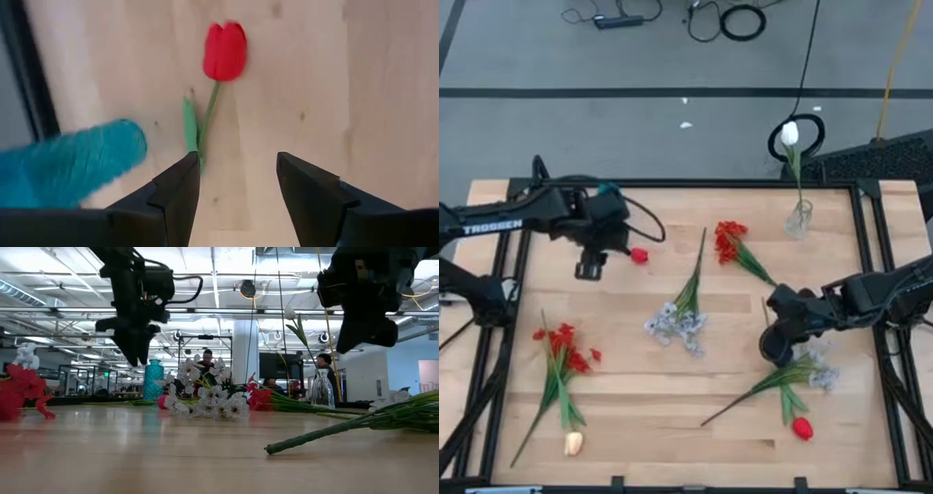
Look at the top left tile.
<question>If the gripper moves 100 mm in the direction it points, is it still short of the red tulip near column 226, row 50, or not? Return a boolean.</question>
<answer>false</answer>
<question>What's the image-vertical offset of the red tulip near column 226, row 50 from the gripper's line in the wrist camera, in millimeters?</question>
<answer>up 51</answer>
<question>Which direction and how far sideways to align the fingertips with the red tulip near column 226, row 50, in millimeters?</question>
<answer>left 7</answer>
